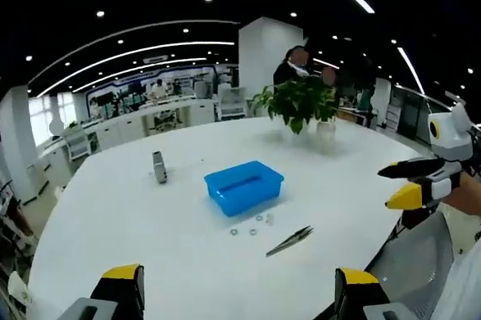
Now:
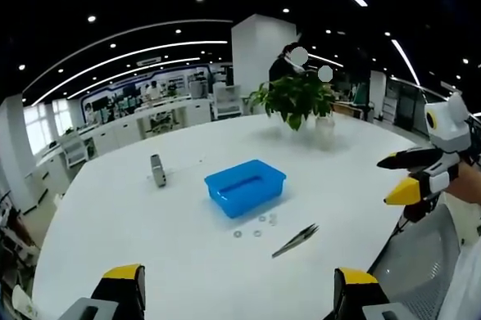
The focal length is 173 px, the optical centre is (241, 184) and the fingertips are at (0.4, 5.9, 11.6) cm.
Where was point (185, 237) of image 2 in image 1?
[183, 234]
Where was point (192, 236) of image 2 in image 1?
[190, 233]
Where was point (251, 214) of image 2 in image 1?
[249, 213]
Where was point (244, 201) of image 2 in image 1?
[242, 201]
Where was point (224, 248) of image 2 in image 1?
[221, 246]
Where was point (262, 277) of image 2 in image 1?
[257, 275]
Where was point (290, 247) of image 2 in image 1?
[284, 247]
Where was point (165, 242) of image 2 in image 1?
[163, 238]
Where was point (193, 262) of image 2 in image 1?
[191, 258]
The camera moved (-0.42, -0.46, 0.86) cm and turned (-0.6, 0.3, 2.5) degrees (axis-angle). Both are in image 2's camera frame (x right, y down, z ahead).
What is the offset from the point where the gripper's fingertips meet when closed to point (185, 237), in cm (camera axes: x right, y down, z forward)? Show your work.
In image 1: (183, 234)
Lens distortion: small
Without the rotation = (183, 234) rotated by (0.6, -0.3, -2.5) degrees = (184, 235)
Disparity in y = 235 - 237 = -2 px, too small to triangulate
Depth: about 32.6 cm
Right of the camera: about -11.3 cm
Down from the camera: about 10.8 cm
From the fingertips = (right, down, depth) - fingertips = (-11.3, 10.8, 32.6) - (0.4, 5.9, 11.6) = (-11.7, 4.9, 21.0) cm
Between the fingers? no
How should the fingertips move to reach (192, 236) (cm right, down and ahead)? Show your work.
In image 1: (190, 233)
Lens distortion: small
Without the rotation = (190, 233) rotated by (0.6, -0.3, -2.5) degrees = (191, 233)
Disparity in y = 233 - 236 = -3 px, too small to triangulate
Depth: about 32.8 cm
Right of the camera: about -9.9 cm
Down from the camera: about 10.6 cm
From the fingertips = (right, down, depth) - fingertips = (-9.9, 10.6, 32.8) - (0.4, 5.9, 11.6) = (-10.3, 4.7, 21.2) cm
Between the fingers? no
